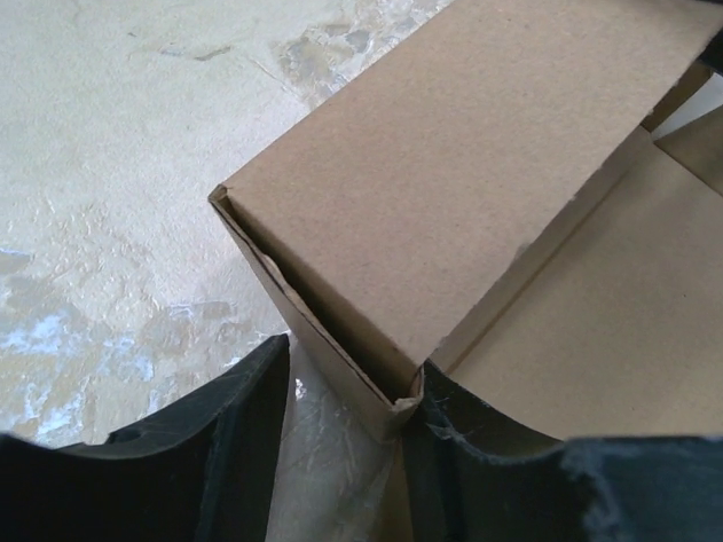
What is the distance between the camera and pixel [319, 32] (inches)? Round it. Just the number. 9
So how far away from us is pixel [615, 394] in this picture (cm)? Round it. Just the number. 16
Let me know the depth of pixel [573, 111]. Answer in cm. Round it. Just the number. 9
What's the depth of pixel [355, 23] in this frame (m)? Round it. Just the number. 0.23
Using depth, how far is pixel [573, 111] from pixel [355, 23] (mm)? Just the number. 170
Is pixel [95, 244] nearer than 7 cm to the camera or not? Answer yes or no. no
